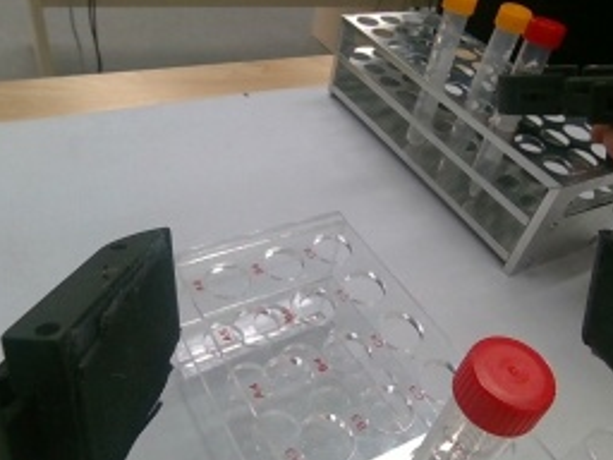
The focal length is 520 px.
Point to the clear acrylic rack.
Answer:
(300,322)

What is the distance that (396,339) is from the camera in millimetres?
190

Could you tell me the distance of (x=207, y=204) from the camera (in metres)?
0.340

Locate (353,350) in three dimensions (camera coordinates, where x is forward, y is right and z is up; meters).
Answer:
(0.184, 0.017, -0.043)

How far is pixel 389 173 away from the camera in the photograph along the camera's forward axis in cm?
39.7

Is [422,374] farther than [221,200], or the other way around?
[221,200]

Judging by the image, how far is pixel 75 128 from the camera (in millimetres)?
382

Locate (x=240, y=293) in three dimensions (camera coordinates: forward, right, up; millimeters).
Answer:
(195, -24, -24)

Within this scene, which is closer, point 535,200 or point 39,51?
point 535,200

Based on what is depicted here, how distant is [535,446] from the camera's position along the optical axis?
16.4cm

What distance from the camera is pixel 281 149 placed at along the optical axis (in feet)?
1.314

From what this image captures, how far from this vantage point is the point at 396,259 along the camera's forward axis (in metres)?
0.326

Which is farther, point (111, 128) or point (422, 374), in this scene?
point (111, 128)

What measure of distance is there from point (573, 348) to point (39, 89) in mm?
454

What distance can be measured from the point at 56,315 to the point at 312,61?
0.551 metres

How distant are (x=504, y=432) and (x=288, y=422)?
0.230ft

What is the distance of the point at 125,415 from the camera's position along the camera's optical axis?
7.5cm

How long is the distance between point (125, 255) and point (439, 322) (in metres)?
0.237
